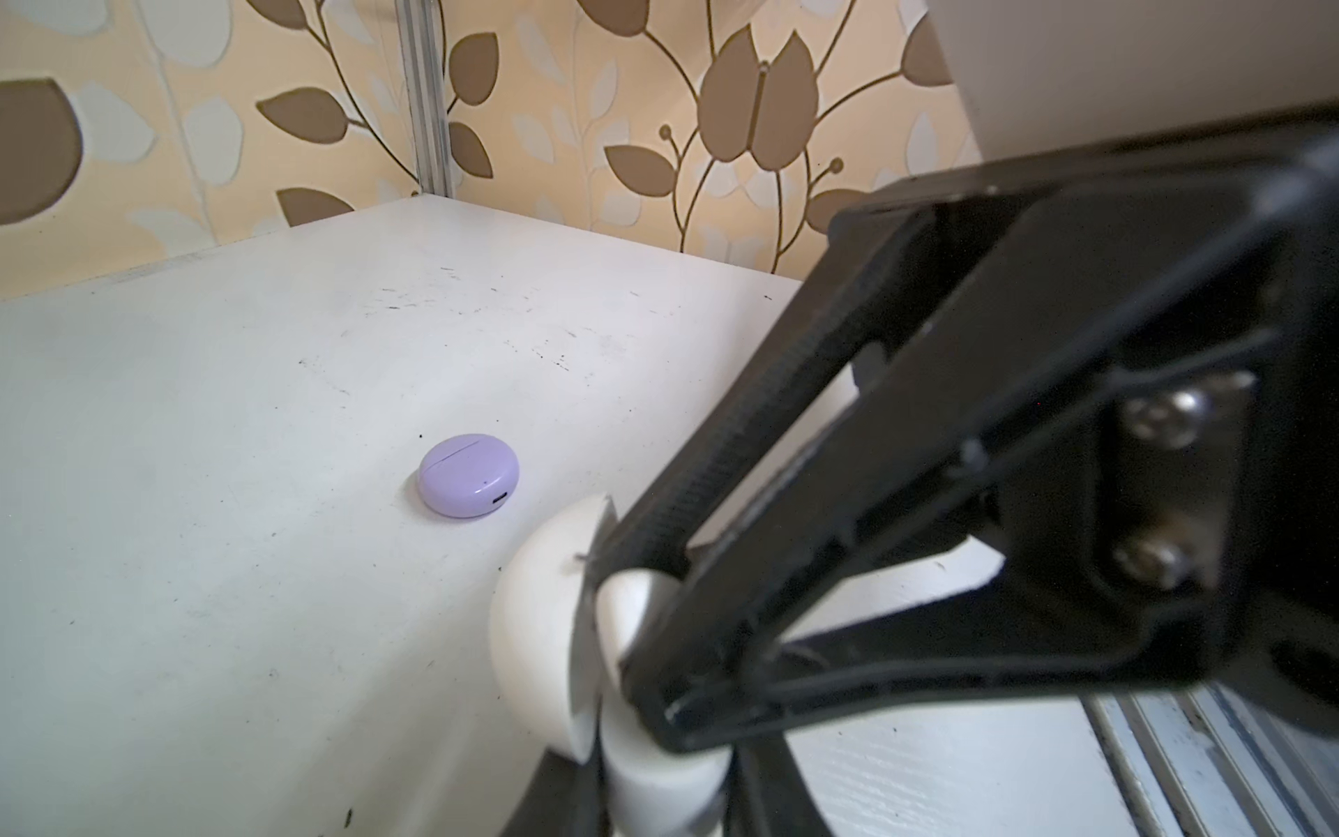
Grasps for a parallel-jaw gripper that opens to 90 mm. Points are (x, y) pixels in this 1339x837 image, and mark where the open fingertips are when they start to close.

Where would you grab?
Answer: [[395, 497], [538, 471]]

